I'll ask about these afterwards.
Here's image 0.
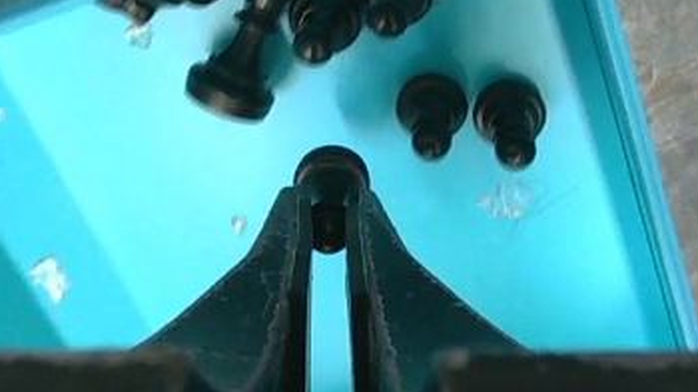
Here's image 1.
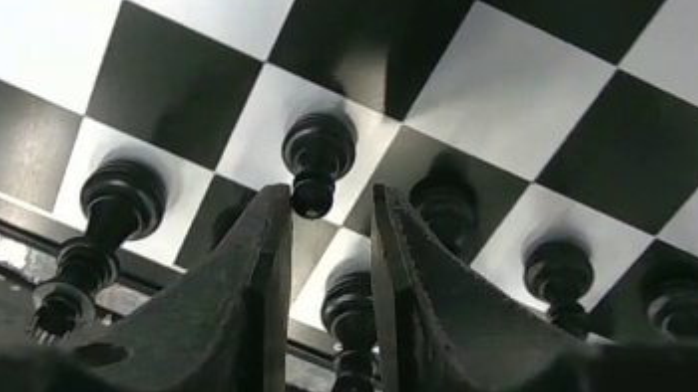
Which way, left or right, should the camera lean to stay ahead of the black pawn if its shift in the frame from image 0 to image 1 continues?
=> Left
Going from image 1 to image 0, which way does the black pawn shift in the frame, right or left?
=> Right
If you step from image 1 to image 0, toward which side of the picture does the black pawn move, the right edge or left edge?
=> Right edge
